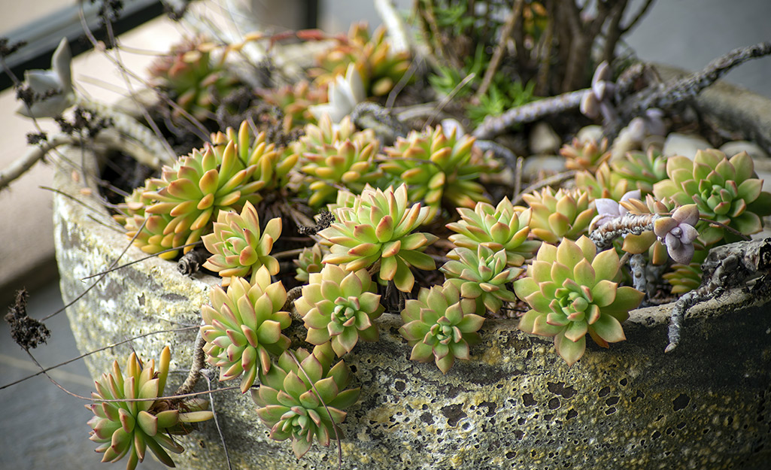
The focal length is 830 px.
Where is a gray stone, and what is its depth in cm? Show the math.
Pixel: (684, 145)
Endpoints: (664, 145), (711, 145)
Apparent span = 711 - 664 = 47 px
Physical span ≈ 4.2 cm
Distance from the camera = focal length * physical span / apparent span = 830 * 4.2 / 47 = 74.2 cm
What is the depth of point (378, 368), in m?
0.489
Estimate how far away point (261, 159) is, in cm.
56.4
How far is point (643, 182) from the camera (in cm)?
59.6
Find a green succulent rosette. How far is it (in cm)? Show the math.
Pixel: (576, 296)
Endpoints: (535, 256), (617, 340)
Apparent span = sqrt((617 - 535)^2 + (340 - 256)^2) = 117 px
Physical span ≈ 6.5 cm
Distance from the camera = focal length * physical span / apparent span = 830 * 6.5 / 117 = 46.1 cm
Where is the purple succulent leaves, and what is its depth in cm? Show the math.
Pixel: (678, 232)
Endpoints: (676, 261), (681, 206)
Apparent span = sqrt((681 - 676)^2 + (261 - 206)^2) = 55 px
Physical span ≈ 3.2 cm
Distance from the camera = focal length * physical span / apparent span = 830 * 3.2 / 55 = 48.3 cm
